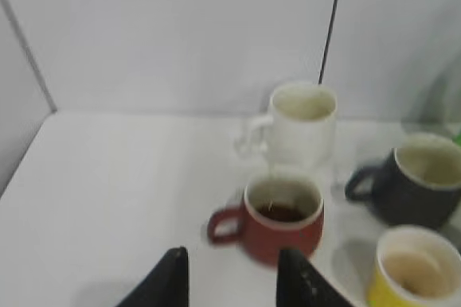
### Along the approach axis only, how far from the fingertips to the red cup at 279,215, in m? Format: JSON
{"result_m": 0.29}

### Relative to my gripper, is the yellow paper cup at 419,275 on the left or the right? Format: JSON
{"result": "right"}

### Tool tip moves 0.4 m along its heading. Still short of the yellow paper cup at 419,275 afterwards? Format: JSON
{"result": false}

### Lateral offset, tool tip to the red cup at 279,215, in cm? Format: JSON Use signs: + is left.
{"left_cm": -6}

